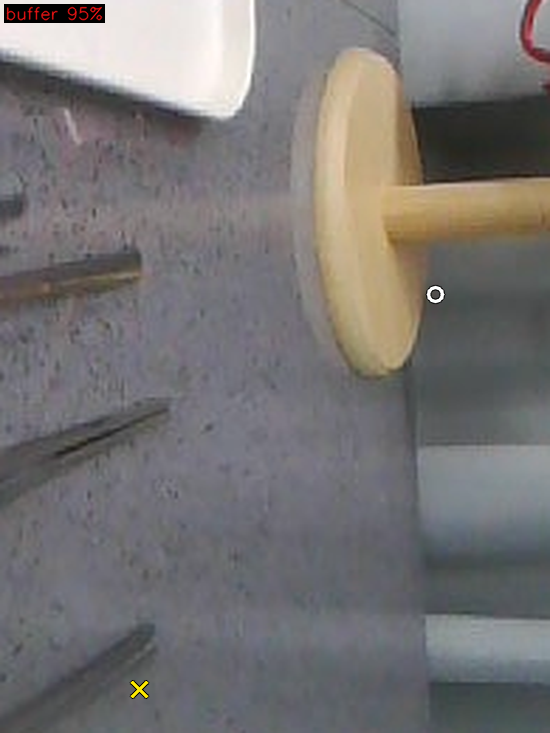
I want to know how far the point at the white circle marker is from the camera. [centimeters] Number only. 72.3
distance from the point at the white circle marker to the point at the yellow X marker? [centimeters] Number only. 36.1
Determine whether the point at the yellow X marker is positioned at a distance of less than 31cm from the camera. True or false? false
